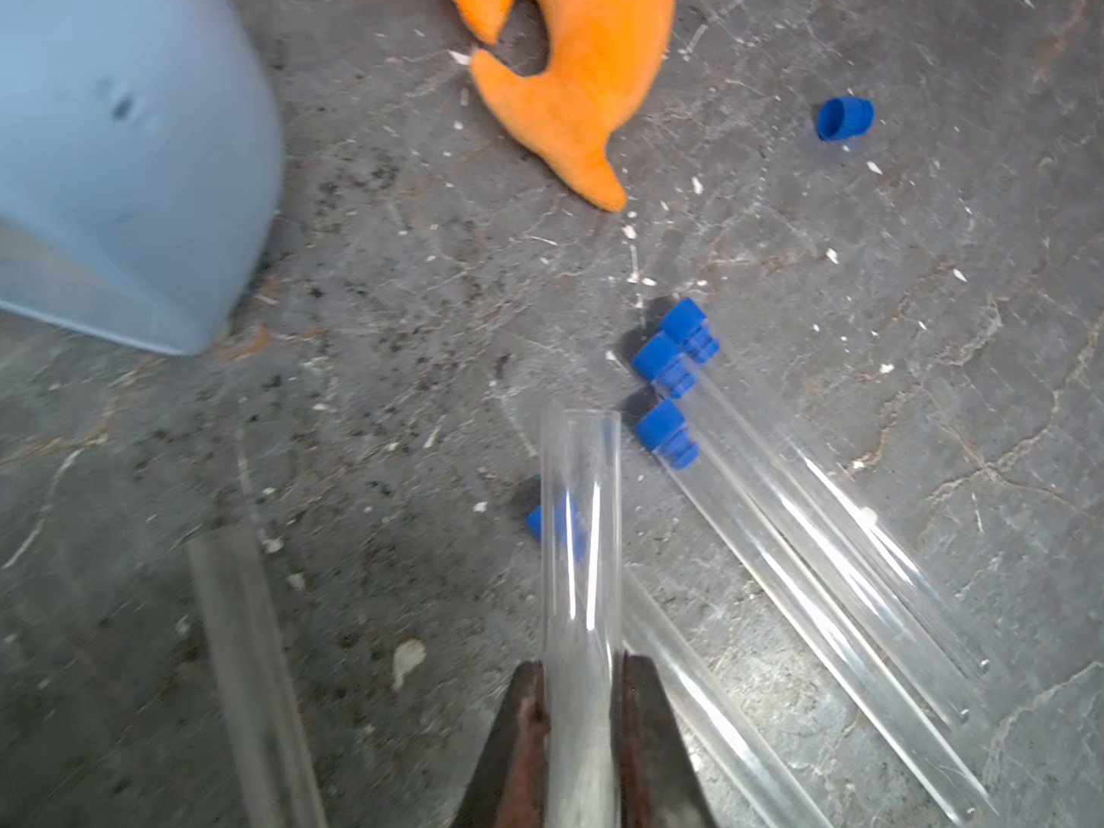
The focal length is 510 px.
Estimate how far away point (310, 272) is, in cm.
17.4
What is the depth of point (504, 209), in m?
0.19
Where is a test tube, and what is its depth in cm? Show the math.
Location: (690, 456)
Endpoints: (651, 411), (978, 813)
Span in pixels = √((978 − 651)² + (813 − 411)²) = 518 px
Actual span ≈ 16.1 cm
Distance = focal length × actual span / span in pixels = 510 × 16.1 / 518 = 15.9 cm
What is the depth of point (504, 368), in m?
0.18
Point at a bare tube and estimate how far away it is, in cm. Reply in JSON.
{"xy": [257, 695], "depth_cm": 14.1}
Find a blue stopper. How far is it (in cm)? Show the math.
Location: (848, 115)
Endpoints: (816, 118), (873, 118)
Span in pixels = 873 − 816 = 57 px
Actual span ≈ 2.3 cm
Distance = focal length × actual span / span in pixels = 510 × 2.3 / 57 = 20.6 cm
